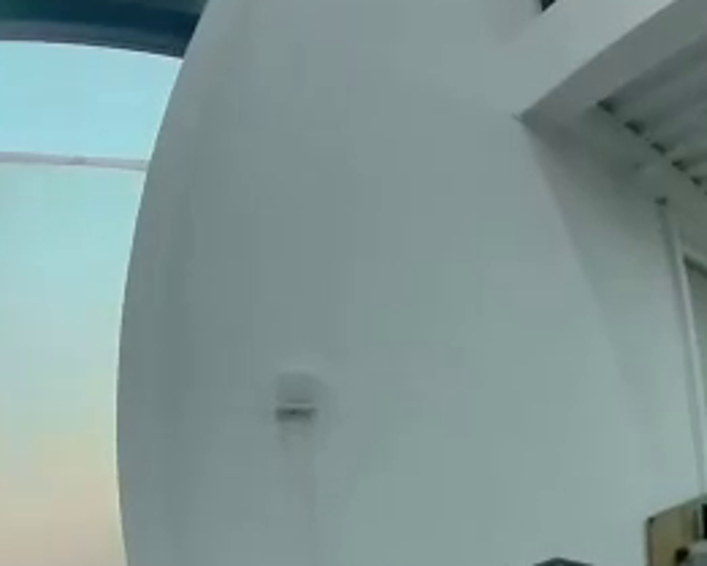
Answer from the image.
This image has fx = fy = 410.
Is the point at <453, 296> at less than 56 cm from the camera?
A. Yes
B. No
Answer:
B.
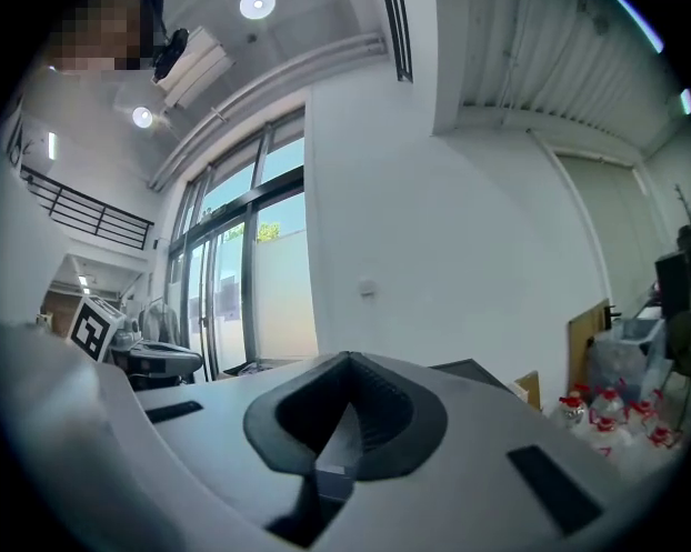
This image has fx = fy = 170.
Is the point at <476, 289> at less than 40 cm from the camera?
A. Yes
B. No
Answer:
B.
